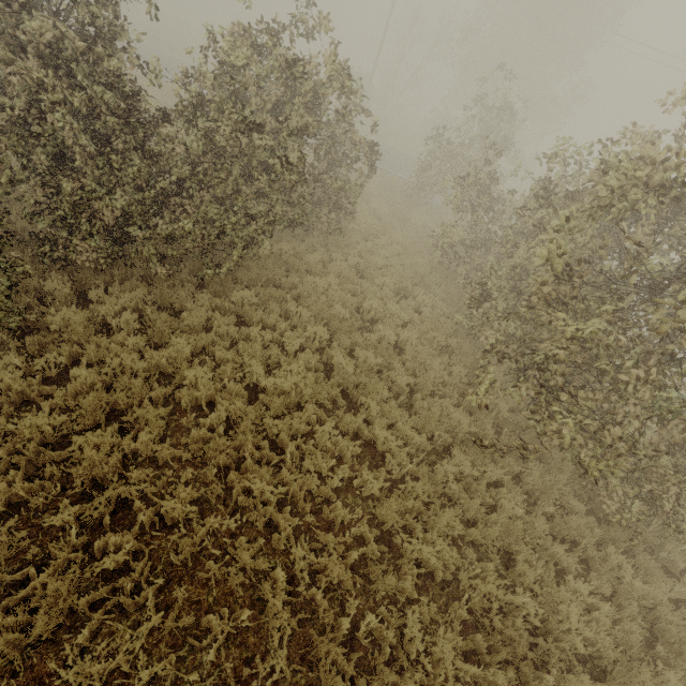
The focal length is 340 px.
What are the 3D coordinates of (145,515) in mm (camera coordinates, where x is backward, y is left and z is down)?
(-4594, 2649, 2304)

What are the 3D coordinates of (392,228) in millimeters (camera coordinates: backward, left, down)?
(-13922, -2023, -4633)

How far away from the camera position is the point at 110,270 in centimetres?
754

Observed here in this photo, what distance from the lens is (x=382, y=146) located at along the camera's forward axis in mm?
25469

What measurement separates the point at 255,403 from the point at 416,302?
20.2 ft

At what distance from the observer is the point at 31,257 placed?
673 centimetres

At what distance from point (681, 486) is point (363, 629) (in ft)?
16.9

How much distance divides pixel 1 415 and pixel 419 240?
13.3 meters

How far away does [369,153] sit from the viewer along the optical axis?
9.90m

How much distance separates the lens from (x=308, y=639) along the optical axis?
4.20 meters

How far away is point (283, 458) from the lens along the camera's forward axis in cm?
579

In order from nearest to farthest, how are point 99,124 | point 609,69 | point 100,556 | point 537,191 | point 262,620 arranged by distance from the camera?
point 262,620
point 100,556
point 99,124
point 537,191
point 609,69

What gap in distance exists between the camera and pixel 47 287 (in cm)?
641

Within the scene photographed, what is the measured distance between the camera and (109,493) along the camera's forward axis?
4.23m

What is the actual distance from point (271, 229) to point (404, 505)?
6.54 m

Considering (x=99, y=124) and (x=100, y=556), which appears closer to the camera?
(x=100, y=556)

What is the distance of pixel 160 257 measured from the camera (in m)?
7.12

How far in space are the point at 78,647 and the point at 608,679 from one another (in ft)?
22.1

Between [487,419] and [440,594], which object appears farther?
[487,419]

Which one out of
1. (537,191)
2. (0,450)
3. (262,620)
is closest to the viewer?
(262,620)

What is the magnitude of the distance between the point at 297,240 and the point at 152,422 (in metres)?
7.66

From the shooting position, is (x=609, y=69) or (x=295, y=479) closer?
(x=295, y=479)
